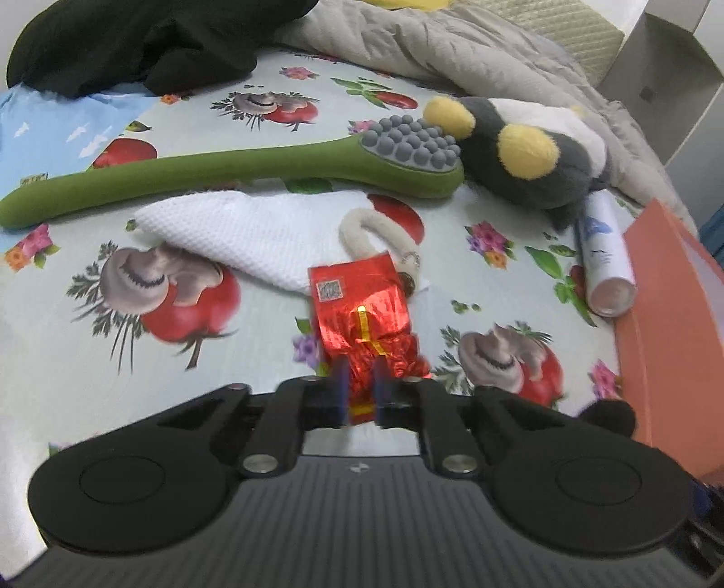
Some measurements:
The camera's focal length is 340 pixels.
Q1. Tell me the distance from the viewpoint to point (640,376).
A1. Maybe 23.0 centimeters.

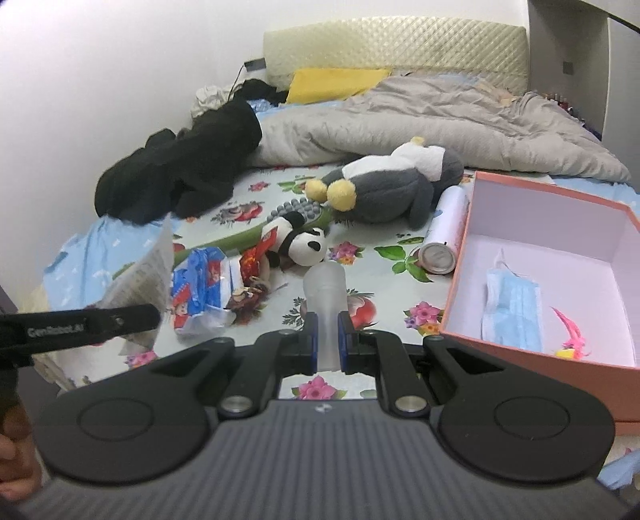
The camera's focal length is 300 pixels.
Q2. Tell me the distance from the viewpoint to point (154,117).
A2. Maybe 141.4 centimeters.

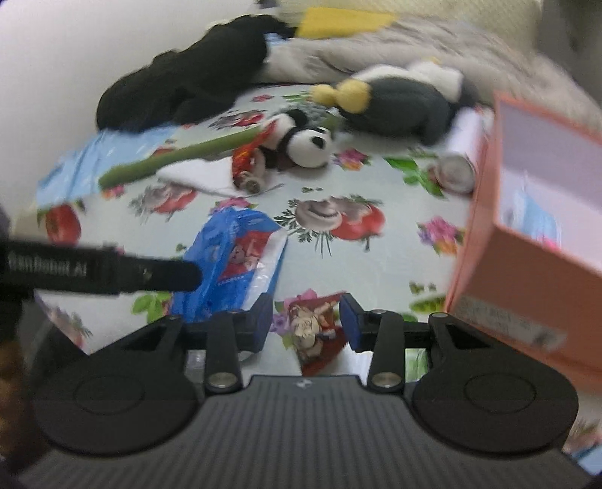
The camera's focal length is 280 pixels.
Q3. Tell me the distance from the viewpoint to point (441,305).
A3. Maybe 21.7 centimeters.

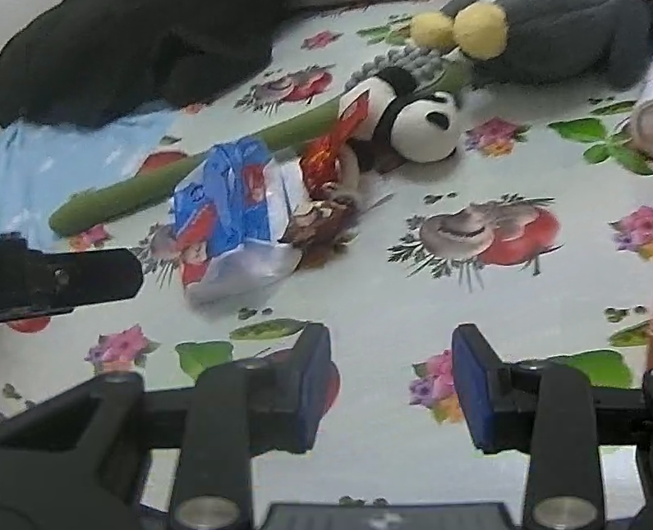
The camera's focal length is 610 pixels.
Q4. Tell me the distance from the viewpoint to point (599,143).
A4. Maybe 46.0 centimeters.

